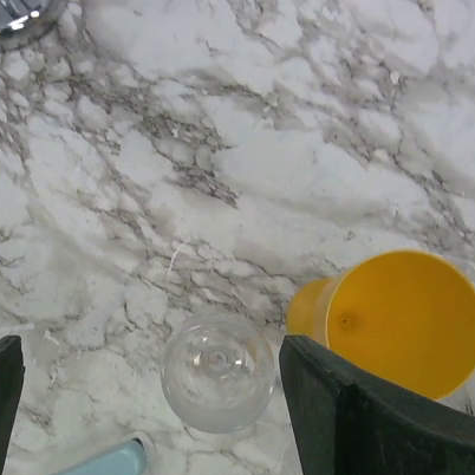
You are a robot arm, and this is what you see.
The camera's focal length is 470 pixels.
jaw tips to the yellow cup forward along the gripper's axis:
8.1 centimeters
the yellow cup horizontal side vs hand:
right
